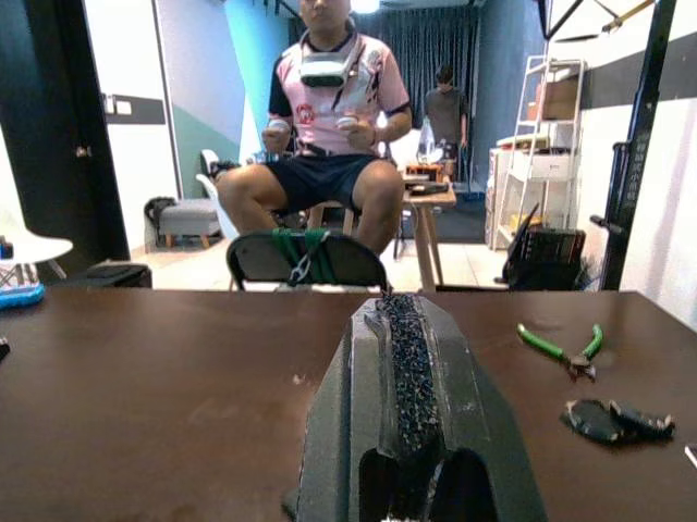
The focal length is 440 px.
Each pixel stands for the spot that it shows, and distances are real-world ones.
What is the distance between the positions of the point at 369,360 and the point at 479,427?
0.02 meters

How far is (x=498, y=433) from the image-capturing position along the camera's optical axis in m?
0.07

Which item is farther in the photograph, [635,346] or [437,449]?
[635,346]

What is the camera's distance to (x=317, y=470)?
0.218ft

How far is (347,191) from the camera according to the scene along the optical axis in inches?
53.72

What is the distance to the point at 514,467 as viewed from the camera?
2.65 inches

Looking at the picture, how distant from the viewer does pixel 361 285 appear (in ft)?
3.54

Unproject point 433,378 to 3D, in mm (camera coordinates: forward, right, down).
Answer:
(78, 15, 22)

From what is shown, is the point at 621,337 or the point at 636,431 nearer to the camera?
the point at 636,431

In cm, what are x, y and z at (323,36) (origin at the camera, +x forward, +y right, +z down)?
(133.3, -7.4, -67.1)

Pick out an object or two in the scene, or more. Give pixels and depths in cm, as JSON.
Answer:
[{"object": "person", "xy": [328, 131], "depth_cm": 142.8}]

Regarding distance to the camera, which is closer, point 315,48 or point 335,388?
point 335,388

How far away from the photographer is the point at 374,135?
1352mm

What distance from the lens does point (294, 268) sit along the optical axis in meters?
1.08

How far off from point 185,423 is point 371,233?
0.87 metres

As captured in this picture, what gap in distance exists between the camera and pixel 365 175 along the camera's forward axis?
1232 mm

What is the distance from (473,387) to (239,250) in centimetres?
107.8

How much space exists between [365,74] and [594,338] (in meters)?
1.11
